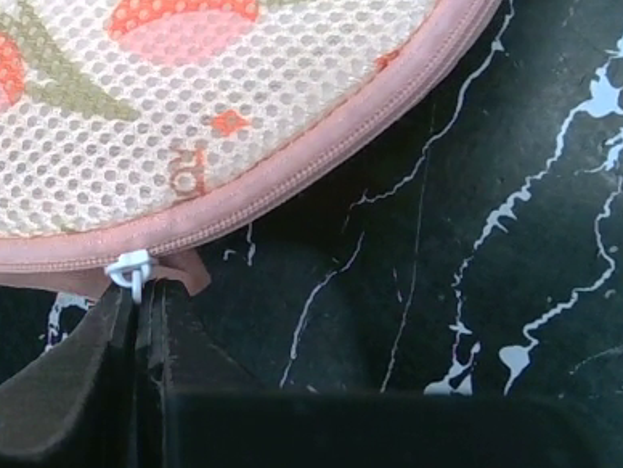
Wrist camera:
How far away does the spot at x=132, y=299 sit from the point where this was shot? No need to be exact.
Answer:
5 inches
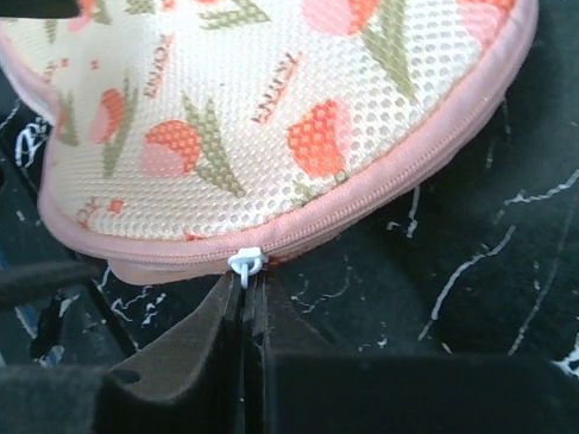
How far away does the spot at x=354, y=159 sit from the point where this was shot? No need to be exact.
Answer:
5 inches
